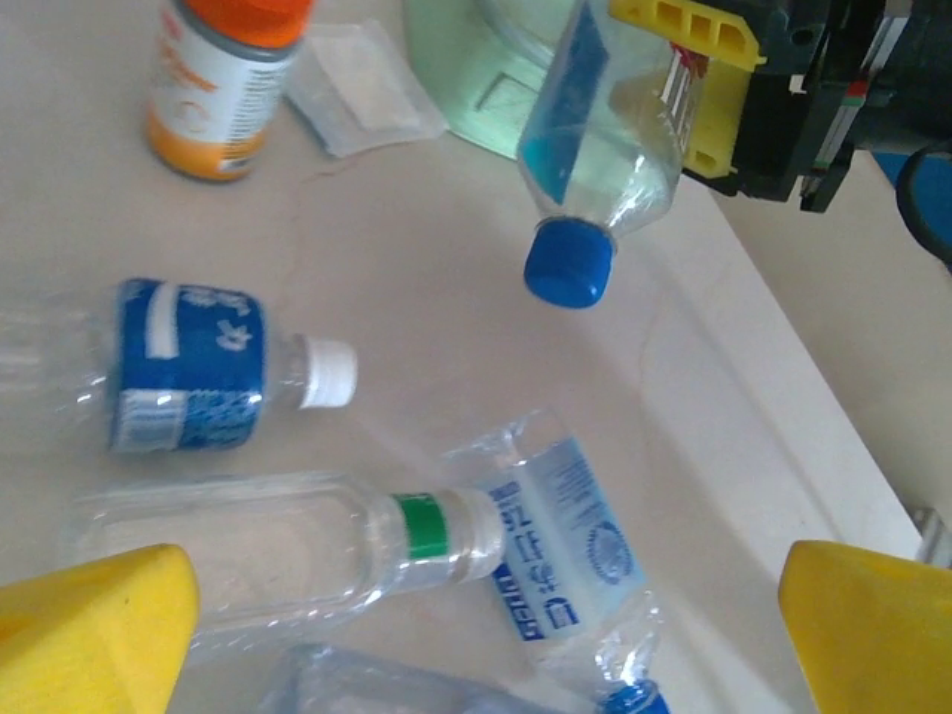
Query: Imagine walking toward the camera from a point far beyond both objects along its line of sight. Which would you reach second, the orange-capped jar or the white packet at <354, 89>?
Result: the orange-capped jar
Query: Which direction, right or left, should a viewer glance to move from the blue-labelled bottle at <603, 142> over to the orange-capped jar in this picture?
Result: left
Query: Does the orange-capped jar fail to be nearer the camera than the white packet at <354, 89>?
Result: no
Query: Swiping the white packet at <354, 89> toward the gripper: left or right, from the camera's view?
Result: right
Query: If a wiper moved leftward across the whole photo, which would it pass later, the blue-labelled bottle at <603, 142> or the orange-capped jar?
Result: the orange-capped jar
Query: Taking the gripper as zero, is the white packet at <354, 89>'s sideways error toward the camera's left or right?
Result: left
